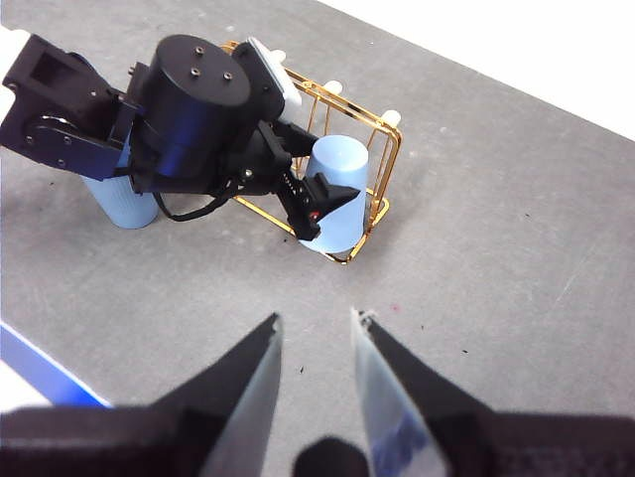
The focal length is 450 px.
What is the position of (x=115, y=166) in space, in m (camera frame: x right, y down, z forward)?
(-0.141, -0.048, 0.302)

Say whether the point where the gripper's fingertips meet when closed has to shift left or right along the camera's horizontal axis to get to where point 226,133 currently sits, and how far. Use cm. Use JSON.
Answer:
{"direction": "left", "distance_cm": 6.4}

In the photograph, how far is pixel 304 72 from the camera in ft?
2.454

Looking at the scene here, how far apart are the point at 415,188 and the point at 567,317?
25.1 cm

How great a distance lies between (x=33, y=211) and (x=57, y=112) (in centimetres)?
32.6

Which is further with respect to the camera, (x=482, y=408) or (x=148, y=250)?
(x=148, y=250)

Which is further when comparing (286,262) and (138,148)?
(286,262)

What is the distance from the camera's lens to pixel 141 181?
0.308 m

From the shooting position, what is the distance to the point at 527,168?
68.4cm

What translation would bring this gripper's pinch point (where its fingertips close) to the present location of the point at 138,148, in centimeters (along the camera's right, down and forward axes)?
(-12.3, -8.4, 16.3)

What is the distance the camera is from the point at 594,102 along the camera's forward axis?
75.2cm

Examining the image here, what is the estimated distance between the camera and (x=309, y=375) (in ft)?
1.528

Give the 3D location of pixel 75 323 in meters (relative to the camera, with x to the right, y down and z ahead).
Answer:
(-0.257, 0.089, 0.463)

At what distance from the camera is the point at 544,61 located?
749 mm

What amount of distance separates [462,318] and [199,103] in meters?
0.391

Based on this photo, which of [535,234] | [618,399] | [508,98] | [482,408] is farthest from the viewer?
[508,98]

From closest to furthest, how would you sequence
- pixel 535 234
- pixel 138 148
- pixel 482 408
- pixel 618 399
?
pixel 482 408 → pixel 138 148 → pixel 618 399 → pixel 535 234

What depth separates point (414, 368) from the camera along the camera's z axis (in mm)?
96

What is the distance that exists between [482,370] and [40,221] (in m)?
0.532

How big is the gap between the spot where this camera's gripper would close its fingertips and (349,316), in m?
0.383

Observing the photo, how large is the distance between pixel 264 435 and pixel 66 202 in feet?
1.766

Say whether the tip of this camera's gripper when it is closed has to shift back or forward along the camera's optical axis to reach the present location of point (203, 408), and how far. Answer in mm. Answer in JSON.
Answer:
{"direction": "back", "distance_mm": 56}

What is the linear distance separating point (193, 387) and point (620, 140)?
2.851ft

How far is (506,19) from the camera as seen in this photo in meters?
0.735

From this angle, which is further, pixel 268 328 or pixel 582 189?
pixel 582 189

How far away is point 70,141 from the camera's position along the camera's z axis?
0.278 meters

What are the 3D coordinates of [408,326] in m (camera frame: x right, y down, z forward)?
(0.094, 0.102, 0.511)
